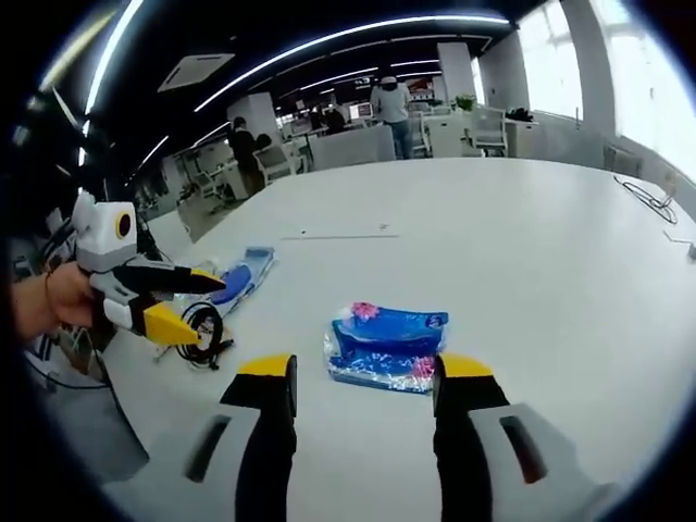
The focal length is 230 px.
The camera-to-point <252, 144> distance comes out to 2799 mm.
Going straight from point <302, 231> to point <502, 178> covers 617 mm.
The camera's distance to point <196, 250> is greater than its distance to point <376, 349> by 408 mm.
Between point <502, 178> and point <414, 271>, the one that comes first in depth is point <414, 271>.
